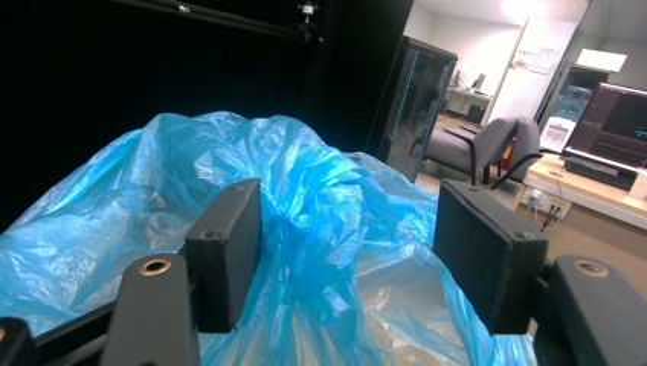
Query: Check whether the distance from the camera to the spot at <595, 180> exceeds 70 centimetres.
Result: Yes
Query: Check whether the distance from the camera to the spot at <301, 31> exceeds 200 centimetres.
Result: No
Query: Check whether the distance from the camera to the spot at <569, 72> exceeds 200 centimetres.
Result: Yes
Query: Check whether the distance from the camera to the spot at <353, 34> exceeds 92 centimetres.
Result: Yes
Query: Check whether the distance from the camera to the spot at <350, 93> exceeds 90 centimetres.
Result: Yes
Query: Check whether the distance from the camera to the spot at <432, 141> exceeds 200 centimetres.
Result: Yes
